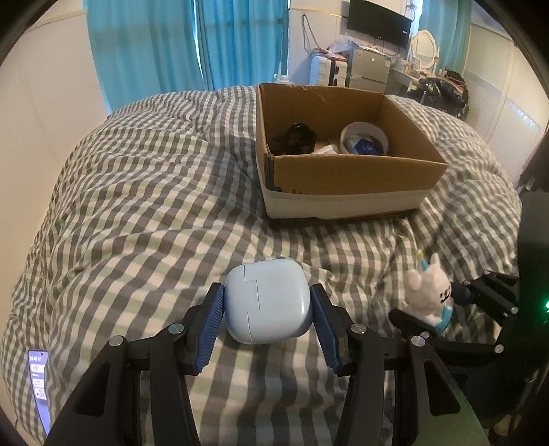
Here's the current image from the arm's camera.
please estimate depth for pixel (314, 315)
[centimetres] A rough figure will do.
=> approx. 10 cm
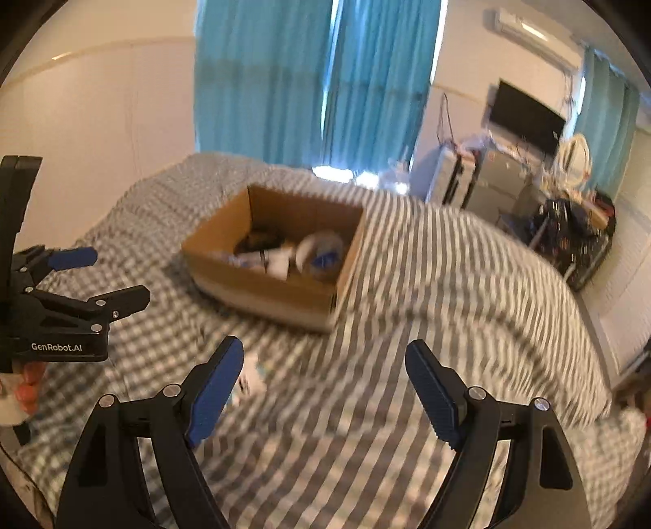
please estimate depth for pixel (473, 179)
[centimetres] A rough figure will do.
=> approx. 161 cm
